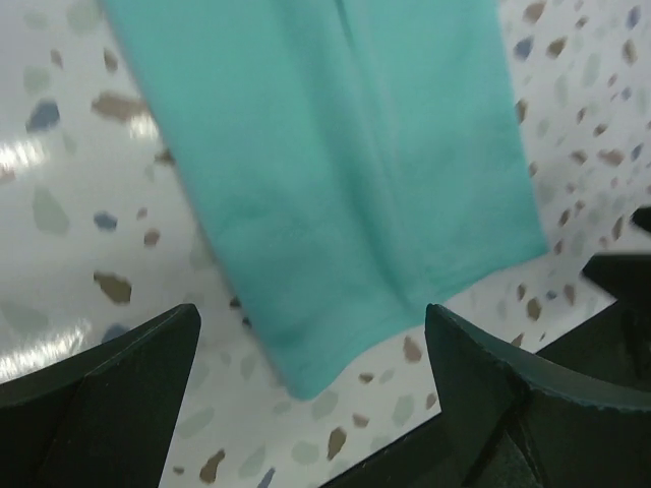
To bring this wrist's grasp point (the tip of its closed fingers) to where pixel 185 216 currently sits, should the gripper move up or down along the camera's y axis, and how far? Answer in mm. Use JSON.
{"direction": "up", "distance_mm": 40}

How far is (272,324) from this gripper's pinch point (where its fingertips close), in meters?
0.073

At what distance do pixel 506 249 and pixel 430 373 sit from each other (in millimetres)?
100

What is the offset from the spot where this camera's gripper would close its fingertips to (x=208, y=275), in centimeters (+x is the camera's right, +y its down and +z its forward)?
(-5.5, -1.0, 5.2)

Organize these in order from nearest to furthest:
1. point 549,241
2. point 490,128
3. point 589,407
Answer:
point 589,407, point 490,128, point 549,241

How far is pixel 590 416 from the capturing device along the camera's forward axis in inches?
2.20

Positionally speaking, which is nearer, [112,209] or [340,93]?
[112,209]

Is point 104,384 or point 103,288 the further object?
point 103,288

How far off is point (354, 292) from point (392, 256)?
0.031 m

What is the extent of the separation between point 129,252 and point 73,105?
6.8 cm

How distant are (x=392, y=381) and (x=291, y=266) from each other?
104mm

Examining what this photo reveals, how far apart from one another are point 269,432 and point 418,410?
0.103m

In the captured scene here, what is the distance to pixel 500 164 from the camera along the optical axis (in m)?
0.268

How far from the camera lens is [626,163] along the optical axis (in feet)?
1.060

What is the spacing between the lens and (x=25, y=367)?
0.173 meters

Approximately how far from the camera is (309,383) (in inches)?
8.94

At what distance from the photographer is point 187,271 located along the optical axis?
7.72 inches

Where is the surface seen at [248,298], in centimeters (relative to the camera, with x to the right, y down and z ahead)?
(-4.4, 2.7, 20.9)

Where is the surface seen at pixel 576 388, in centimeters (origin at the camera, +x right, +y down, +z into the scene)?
(4.4, 2.6, 7.1)

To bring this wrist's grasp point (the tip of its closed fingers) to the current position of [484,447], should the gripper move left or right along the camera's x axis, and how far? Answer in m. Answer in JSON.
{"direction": "right", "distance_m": 0.044}

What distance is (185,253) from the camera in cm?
19.5

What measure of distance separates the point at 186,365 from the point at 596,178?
326 mm

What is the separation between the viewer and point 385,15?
0.728 feet

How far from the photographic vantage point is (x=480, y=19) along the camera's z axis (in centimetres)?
24.9

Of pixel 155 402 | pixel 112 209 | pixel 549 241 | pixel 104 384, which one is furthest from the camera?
pixel 549 241

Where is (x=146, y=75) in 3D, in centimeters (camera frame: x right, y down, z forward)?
(-8.4, -7.8, 17.9)
